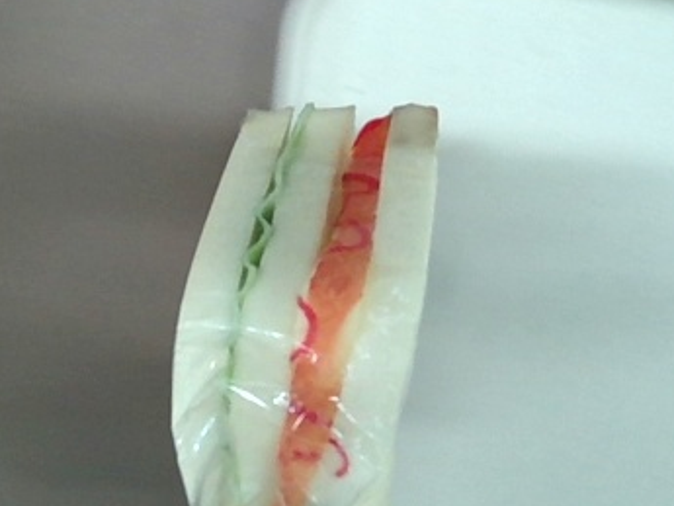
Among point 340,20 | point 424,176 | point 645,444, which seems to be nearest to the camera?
point 424,176

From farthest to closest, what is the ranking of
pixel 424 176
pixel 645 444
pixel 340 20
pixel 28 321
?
pixel 645 444 > pixel 28 321 > pixel 340 20 > pixel 424 176

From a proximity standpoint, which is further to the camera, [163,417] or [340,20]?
[163,417]

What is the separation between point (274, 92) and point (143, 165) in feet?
0.173

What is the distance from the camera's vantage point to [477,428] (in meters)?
0.304

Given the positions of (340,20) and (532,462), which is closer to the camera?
(340,20)

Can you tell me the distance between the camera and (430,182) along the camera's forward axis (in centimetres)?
16.7

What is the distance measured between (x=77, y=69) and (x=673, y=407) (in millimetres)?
261

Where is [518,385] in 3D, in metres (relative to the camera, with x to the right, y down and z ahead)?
(0.072, 0.053, 0.299)

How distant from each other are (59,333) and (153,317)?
0.036 meters

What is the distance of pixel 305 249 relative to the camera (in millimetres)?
157

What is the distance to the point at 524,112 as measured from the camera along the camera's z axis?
266 mm

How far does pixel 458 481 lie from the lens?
12.25 inches

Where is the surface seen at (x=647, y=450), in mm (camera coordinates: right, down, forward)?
(128, 82, 310)

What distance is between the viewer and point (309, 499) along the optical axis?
0.132 meters

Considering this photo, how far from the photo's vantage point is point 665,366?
299mm

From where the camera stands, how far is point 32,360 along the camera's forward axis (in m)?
0.289

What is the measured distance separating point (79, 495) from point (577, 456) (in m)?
0.206

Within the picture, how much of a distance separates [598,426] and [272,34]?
0.199 metres

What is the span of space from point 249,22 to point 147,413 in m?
0.153

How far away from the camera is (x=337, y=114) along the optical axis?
0.615 feet

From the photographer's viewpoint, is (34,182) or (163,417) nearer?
(34,182)

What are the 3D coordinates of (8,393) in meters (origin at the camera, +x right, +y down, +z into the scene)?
(-0.128, 0.055, 0.293)
